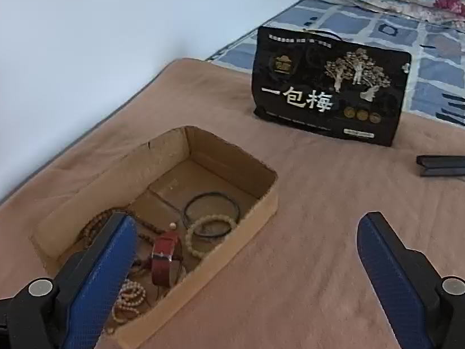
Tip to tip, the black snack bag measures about 0.236 m.
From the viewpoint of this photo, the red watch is 0.310 m away.
